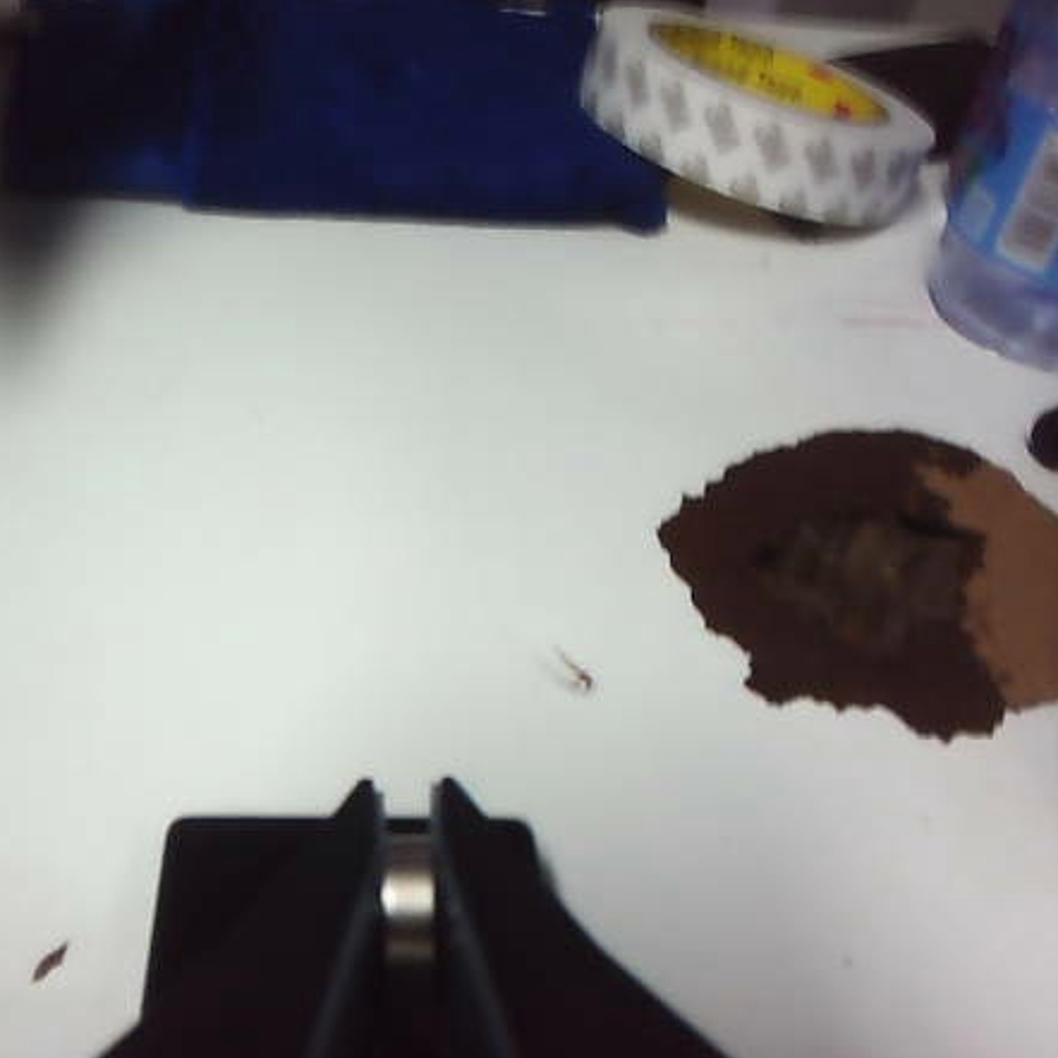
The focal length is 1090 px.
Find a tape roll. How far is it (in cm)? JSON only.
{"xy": [743, 116], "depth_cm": 31.8}
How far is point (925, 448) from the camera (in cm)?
26.6
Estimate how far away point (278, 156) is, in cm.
32.4
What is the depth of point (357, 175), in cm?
32.3
